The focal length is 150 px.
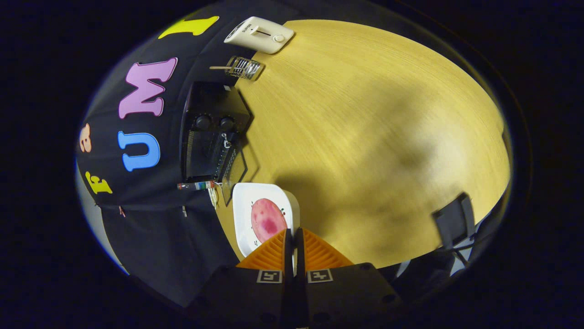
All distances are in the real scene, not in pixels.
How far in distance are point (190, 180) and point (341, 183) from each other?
544mm

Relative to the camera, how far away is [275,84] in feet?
1.028

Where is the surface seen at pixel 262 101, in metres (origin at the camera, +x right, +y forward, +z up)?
(-0.093, 0.356, 0.214)

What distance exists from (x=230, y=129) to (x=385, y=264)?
1.617 ft

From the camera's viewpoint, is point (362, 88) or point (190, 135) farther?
point (190, 135)

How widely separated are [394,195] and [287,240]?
156 millimetres

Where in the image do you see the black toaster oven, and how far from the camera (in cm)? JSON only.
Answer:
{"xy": [212, 132], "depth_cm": 35.8}

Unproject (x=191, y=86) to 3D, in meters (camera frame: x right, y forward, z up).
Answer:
(-0.356, 0.330, 0.325)

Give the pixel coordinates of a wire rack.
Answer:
(245,67)

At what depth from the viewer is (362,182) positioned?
0.205 m

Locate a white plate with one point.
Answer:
(243, 201)

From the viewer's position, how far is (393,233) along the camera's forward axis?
17.1 centimetres

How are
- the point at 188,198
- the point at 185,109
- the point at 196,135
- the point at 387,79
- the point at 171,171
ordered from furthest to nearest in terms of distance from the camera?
the point at 188,198 → the point at 171,171 → the point at 196,135 → the point at 185,109 → the point at 387,79

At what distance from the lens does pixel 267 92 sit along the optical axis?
338 millimetres

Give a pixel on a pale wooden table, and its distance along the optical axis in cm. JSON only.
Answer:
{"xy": [374, 137], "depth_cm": 18.5}

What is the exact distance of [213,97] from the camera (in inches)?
13.09

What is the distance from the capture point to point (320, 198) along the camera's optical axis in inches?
10.25

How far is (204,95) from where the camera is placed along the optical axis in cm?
31.9

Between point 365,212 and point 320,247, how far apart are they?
5.20 inches

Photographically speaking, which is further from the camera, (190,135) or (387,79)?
(190,135)

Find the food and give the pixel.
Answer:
[268,219]

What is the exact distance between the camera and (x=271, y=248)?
0.341 feet
